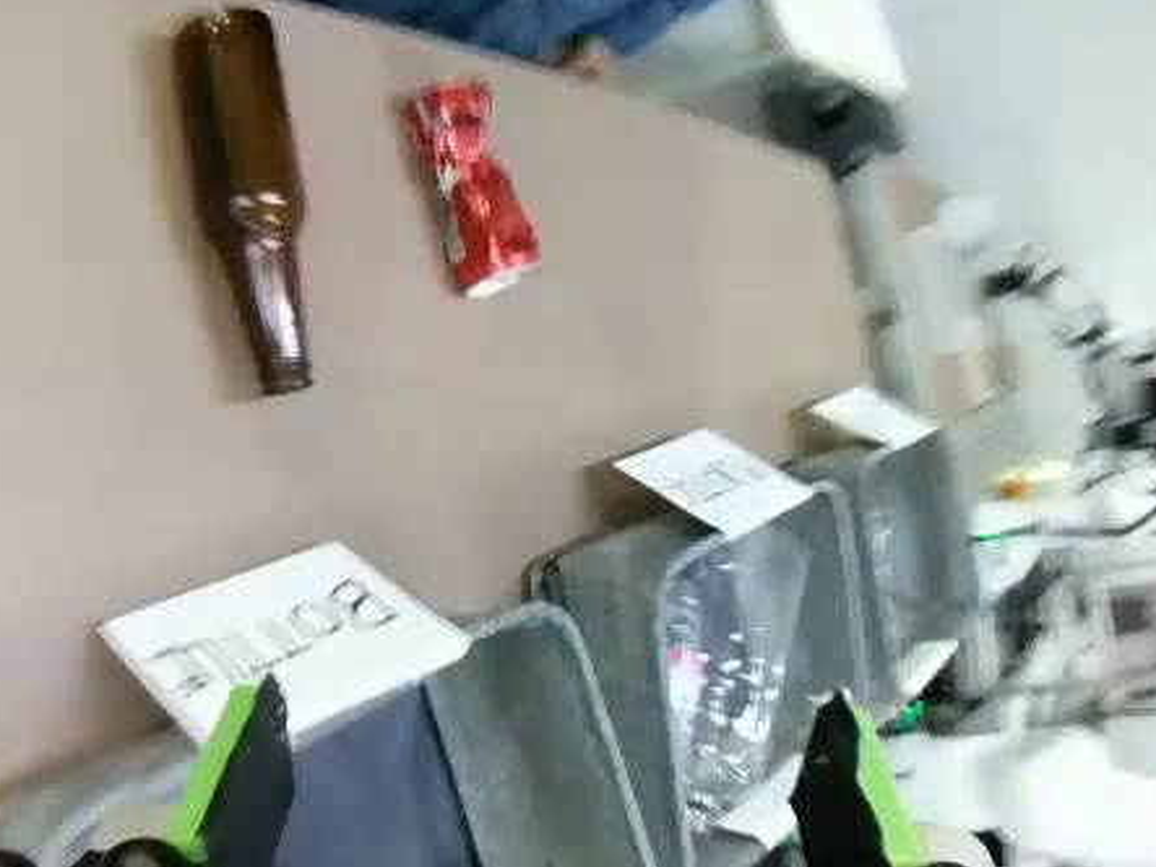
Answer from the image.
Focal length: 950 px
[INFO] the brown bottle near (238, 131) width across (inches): 2.0
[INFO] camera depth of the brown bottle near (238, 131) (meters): 0.416
